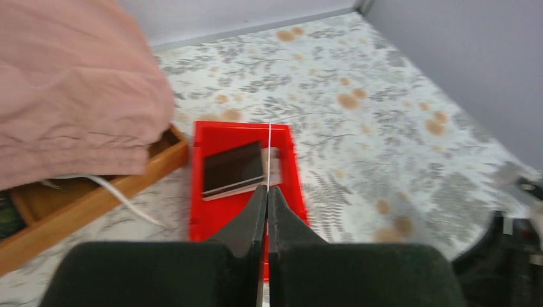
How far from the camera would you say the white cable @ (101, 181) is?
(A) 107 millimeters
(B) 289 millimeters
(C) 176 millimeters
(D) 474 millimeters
(B)
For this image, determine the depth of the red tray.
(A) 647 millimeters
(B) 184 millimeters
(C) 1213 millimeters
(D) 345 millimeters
(D)
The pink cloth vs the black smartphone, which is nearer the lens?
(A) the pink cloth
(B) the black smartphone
(A)
